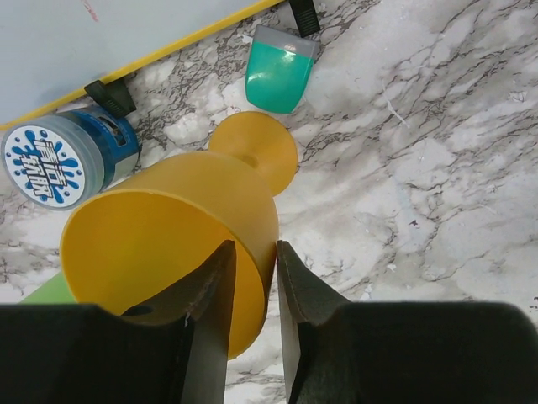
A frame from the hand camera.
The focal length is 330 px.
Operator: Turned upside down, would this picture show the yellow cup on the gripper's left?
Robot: No
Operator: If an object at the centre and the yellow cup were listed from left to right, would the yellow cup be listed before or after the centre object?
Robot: Before
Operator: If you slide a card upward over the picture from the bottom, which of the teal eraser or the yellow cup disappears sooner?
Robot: The yellow cup
